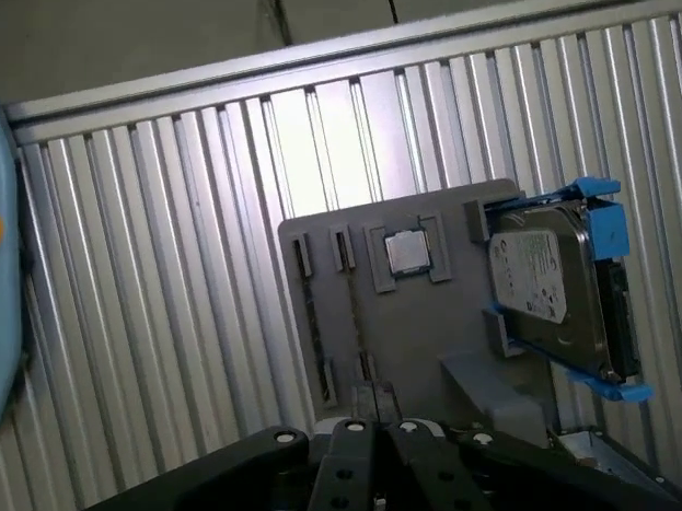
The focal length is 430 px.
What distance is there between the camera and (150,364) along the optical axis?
1.251 feet

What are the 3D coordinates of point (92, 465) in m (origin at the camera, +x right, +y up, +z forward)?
(-0.225, -0.191, 0.386)

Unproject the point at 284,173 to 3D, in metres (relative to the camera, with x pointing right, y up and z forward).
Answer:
(-0.049, 0.071, 0.375)

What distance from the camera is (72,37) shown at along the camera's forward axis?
3.306ft

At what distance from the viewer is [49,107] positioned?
0.370 m

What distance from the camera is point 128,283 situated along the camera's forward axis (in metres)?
0.379

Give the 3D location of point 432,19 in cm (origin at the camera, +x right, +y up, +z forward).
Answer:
(7.8, 20.1, 36.8)

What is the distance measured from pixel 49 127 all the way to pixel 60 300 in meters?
0.151

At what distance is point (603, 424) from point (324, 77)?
0.393 m

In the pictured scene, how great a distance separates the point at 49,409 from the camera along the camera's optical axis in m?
0.383

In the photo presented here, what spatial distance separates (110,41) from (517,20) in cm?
98.7

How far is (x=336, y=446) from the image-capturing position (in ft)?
0.325

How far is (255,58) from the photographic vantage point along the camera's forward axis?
1.211 ft

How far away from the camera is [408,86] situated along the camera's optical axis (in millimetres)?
371

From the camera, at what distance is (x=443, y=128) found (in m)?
0.372

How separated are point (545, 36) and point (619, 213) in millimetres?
228

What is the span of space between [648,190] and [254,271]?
35.1 centimetres

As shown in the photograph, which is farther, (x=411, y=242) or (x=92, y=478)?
(x=92, y=478)

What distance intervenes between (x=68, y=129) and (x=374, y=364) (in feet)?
1.098

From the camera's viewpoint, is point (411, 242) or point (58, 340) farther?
point (58, 340)

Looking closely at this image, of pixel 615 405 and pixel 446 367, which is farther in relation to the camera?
pixel 615 405
